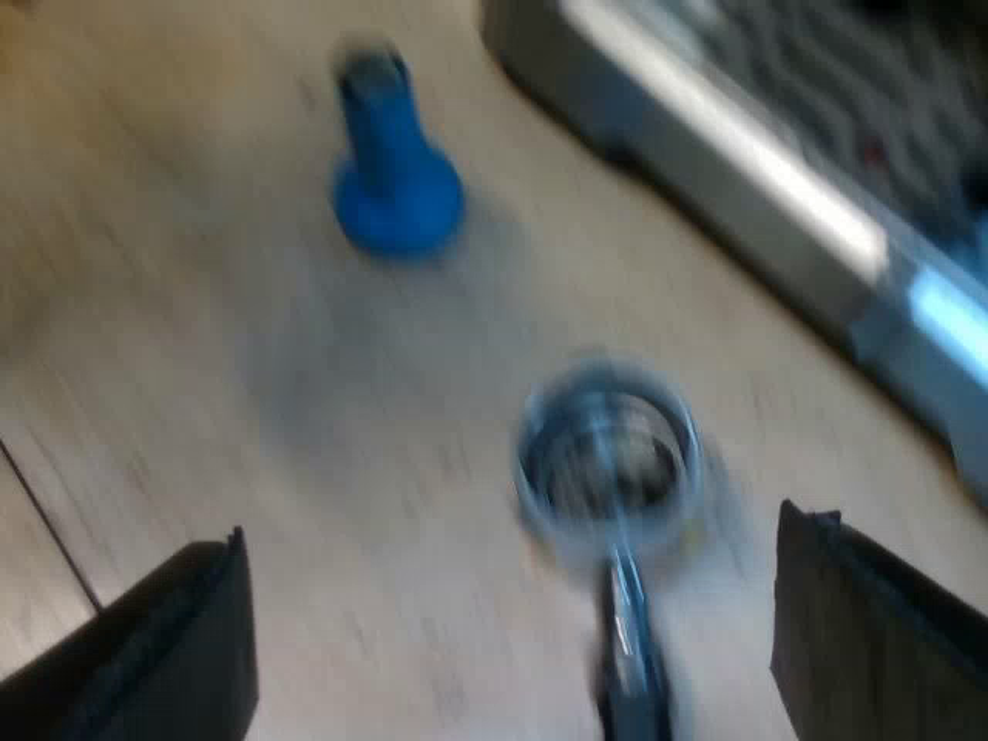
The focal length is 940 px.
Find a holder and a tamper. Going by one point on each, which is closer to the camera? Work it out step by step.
Holder: pixel (607, 456), depth ≈ 30.8 cm
Tamper: pixel (394, 170), depth ≈ 34.1 cm
Compare the depths: 30.8 < 34.1
Closer to the camera: holder
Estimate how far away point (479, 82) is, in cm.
40.3
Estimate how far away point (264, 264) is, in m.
0.367
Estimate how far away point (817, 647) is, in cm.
10.2
